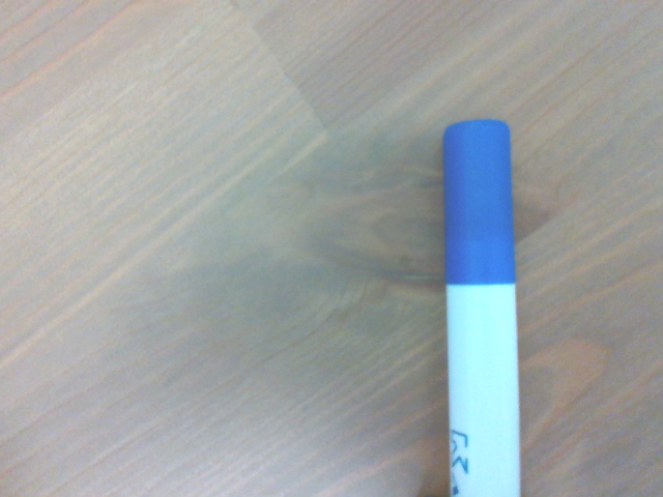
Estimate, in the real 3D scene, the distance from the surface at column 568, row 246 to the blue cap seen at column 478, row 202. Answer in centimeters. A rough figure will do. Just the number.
3
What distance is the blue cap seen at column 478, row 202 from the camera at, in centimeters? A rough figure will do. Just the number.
14
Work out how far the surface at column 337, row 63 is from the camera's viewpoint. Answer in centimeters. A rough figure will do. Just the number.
15
